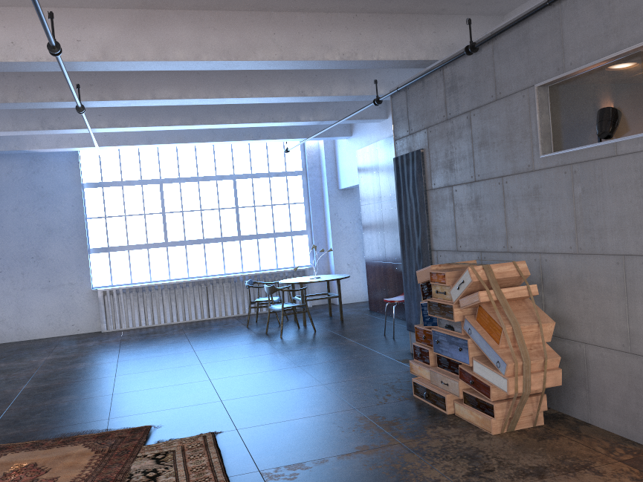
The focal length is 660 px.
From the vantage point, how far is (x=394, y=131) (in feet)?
27.3

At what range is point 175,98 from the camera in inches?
330

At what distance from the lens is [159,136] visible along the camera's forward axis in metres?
12.2

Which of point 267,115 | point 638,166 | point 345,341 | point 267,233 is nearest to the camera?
point 638,166

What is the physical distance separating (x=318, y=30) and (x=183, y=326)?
766cm

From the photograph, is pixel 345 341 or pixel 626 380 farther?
pixel 345 341

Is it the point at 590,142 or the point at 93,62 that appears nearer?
the point at 590,142

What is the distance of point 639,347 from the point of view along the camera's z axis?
14.6ft

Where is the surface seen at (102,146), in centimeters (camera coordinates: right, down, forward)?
(-390, -168, 1190)

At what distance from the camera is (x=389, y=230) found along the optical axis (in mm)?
11562

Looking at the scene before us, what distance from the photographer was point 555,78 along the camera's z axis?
5096mm

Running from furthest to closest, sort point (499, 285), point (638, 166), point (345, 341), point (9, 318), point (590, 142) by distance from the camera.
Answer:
point (9, 318)
point (345, 341)
point (499, 285)
point (590, 142)
point (638, 166)

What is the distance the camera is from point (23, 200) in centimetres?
1303

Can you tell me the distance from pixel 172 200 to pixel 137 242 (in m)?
1.11

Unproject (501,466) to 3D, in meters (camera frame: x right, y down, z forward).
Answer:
(1.21, 1.52, 4.36)

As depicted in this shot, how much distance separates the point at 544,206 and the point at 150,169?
10.0 m

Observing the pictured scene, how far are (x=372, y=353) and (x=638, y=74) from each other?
5172 mm

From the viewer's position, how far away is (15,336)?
13.0 metres

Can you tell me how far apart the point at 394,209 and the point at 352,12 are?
15.4 ft

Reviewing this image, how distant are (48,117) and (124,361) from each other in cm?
374

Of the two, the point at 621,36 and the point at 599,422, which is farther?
the point at 599,422

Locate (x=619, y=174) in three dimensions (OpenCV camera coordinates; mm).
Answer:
(2072, -460, 4505)

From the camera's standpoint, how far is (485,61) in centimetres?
608
